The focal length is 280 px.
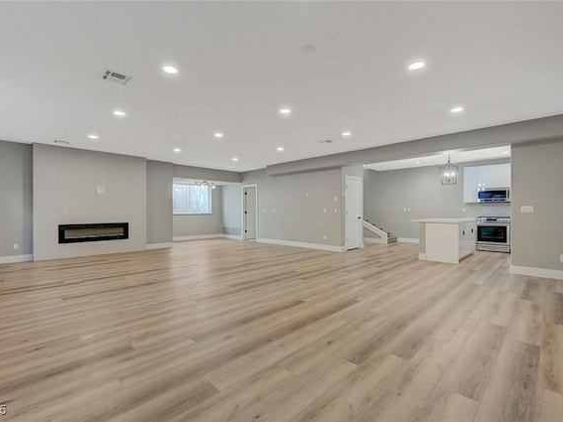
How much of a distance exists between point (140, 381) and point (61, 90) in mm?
3560

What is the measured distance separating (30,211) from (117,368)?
6.49m

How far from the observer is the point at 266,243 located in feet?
32.5

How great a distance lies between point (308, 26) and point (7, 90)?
3.83 meters

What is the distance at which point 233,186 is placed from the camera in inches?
468

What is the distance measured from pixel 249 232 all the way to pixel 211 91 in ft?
27.1

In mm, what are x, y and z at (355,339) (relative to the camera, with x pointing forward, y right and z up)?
(2630, 683, -1189)

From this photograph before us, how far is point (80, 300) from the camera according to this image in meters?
3.55

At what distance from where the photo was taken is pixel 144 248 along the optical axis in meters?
7.96

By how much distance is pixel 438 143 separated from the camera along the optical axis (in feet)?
19.4

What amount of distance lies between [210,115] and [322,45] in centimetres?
238

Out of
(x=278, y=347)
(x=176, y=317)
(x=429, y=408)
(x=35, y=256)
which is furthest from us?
(x=35, y=256)

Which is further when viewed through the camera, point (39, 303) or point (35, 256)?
point (35, 256)

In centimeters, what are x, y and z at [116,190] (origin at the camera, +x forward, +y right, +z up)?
(739, -451, 57)

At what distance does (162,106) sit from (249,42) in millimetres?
2087

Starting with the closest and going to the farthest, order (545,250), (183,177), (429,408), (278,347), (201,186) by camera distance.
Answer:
(429,408) < (278,347) < (545,250) < (183,177) < (201,186)

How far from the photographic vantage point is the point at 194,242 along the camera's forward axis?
10176mm

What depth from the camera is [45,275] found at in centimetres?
484

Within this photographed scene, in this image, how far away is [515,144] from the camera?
17.6ft

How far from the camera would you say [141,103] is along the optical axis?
3847 mm

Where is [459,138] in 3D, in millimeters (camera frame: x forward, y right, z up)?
(5639, 3455, 1418)

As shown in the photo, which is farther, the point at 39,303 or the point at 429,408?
the point at 39,303

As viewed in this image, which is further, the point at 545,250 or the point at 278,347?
the point at 545,250
